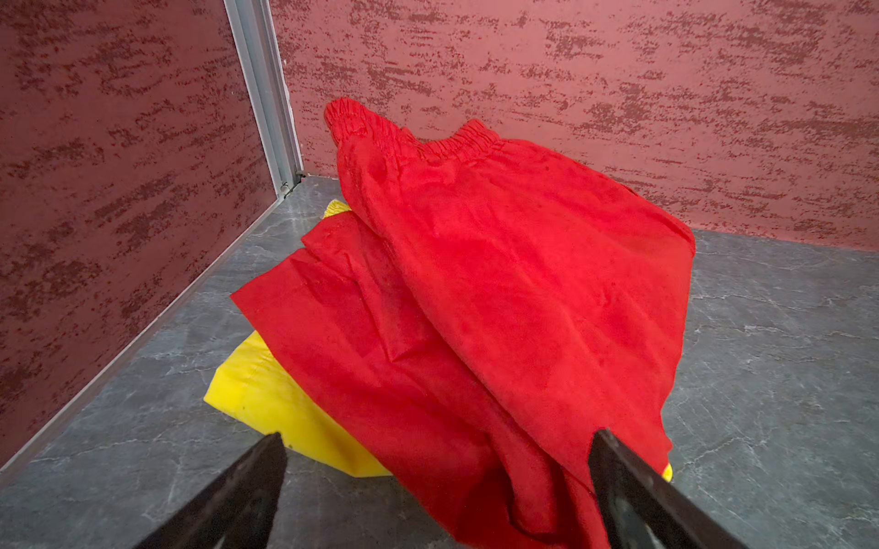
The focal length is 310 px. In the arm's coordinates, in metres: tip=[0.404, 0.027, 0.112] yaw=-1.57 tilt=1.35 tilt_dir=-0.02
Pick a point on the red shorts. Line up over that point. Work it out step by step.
Red shorts: at (499, 294)
Where the gripper would land: (418, 542)
Error right in the picture ≈ 0.039 m
Error up in the picture ≈ 0.088 m
Picture right, in the arm's axes = (cos(yaw), sin(yaw)) = (cos(-1.57), sin(-1.57)) = (0.001, -1.000)
Picture up, in the arm's axes = (-sin(yaw), cos(yaw)) = (1.000, 0.001)
Move = error right · picture right + error up · picture up = 0.039 · (0.001, -1.000) + 0.088 · (1.000, 0.001) = (0.088, -0.039) m
Goal = tip + move = (0.404, 0.027) + (0.088, -0.039) = (0.492, -0.012) m
Length of the move = √(0.088² + (-0.039)²) = 0.096 m
Already lined up (within 0.02 m)? 0.096 ≥ 0.02, so no
